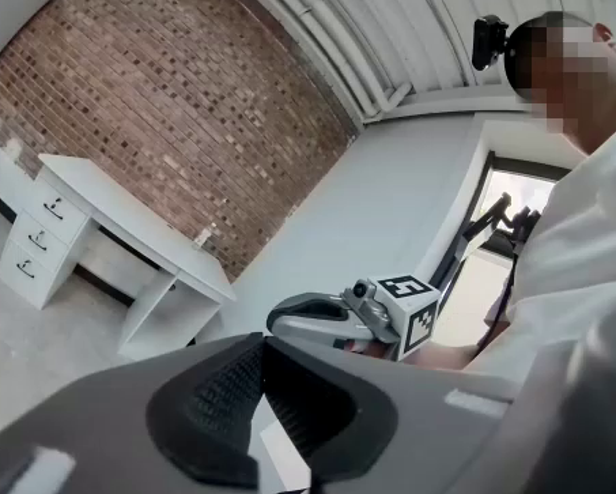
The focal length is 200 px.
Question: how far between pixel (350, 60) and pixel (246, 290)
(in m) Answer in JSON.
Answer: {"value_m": 2.01}

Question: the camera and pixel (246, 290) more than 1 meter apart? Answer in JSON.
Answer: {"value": true}

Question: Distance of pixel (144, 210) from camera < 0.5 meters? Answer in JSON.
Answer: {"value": false}

